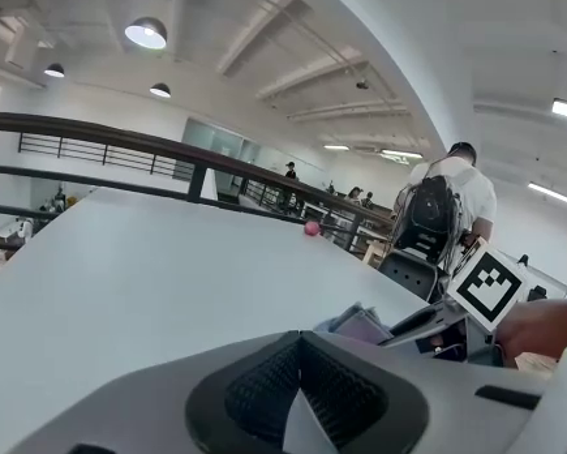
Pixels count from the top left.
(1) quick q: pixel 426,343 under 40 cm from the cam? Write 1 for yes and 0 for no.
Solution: 1
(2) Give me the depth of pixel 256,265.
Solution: Estimated at 47.3 cm.
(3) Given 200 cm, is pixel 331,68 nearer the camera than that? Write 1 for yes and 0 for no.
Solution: 0
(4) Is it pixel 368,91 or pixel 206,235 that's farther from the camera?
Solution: I think pixel 368,91.
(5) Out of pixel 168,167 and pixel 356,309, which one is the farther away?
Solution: Pixel 168,167 lies farther out.
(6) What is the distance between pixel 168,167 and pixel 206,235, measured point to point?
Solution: Straight line: 616.1 cm.
